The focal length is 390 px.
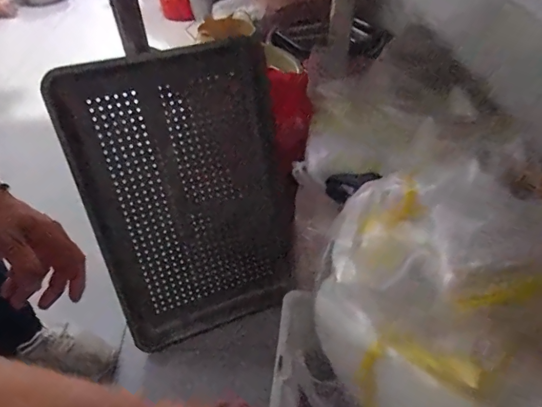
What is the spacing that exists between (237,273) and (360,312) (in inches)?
23.99

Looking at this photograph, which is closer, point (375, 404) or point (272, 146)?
point (375, 404)

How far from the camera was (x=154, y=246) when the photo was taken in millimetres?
839

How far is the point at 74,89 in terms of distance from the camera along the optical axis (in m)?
0.689

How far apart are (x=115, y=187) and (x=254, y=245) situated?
33.1cm

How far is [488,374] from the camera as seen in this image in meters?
0.259

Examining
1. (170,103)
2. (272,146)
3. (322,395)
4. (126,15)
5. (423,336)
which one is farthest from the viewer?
(272,146)

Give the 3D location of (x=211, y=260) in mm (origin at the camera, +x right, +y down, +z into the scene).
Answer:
(-136, 131, 896)

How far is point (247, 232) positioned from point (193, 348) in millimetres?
292

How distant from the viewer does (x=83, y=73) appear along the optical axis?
687 mm

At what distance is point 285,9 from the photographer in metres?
1.212

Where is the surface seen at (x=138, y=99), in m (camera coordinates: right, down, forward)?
(-0.255, -0.200, 0.747)

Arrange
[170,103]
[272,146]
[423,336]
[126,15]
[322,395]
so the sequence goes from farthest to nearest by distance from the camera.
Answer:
1. [272,146]
2. [170,103]
3. [126,15]
4. [322,395]
5. [423,336]

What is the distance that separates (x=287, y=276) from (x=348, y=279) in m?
0.583

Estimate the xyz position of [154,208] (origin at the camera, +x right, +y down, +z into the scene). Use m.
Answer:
(-0.244, 0.010, 0.818)

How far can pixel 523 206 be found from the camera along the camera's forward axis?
30.6cm

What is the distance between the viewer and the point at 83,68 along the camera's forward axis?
0.681m

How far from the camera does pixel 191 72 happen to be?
75.5cm

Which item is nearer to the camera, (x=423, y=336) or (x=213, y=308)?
(x=423, y=336)

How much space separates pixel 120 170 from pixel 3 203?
387 mm

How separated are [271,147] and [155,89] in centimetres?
26.1

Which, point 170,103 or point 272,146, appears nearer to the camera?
point 170,103

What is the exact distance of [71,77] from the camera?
0.678 metres
